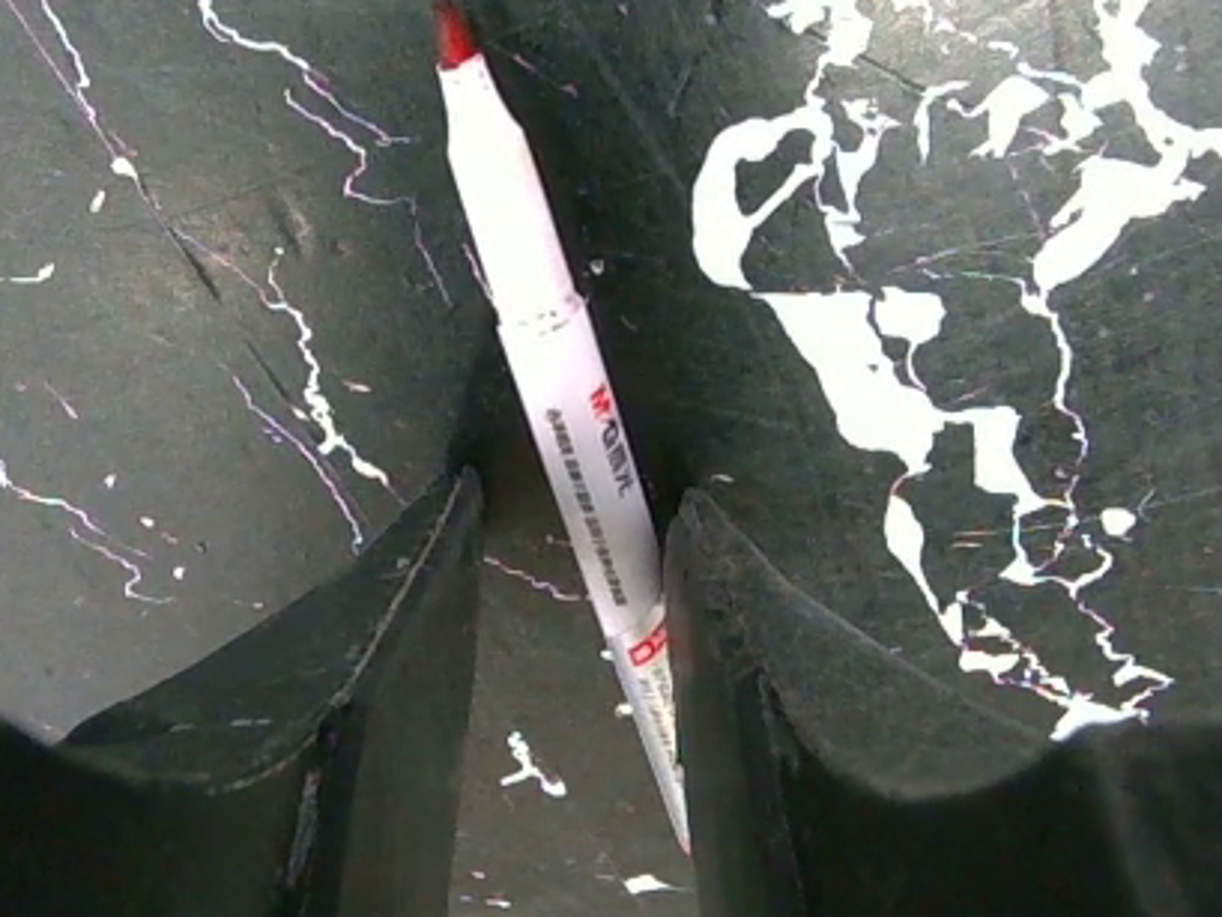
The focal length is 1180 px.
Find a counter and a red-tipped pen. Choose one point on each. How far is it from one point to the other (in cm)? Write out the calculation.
Counter: at (10, 73), depth ≈ 12.1 cm
Red-tipped pen: at (545, 344), depth ≈ 12.8 cm
Difference across the image ≈ 6.2 cm
Depth difference = 12.8 - 12.1 = 0.7 cm
Total distance = √(difference across the image² + depth difference²) = √(6.2² + 0.7²) = 6.2 cm
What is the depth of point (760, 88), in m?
0.12
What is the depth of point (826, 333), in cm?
13.5
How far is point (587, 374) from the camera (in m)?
0.13
